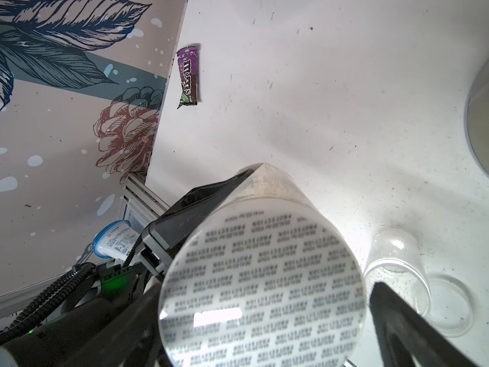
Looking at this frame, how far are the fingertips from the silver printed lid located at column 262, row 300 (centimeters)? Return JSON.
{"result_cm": 0.9}
